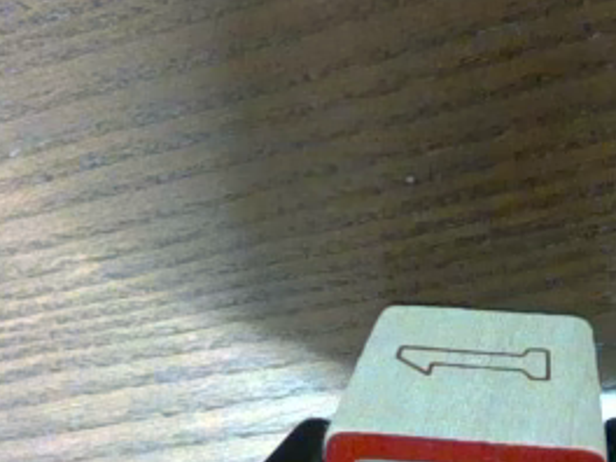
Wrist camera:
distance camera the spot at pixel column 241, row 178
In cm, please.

11.0 centimeters.

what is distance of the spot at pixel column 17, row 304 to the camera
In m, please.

0.129 meters.

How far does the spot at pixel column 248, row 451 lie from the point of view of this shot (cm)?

12.6 centimeters.

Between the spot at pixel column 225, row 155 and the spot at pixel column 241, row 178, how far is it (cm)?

0.4 centimeters.

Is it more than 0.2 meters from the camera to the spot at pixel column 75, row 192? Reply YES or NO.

NO.

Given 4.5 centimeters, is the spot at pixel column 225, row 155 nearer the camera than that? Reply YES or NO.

NO.

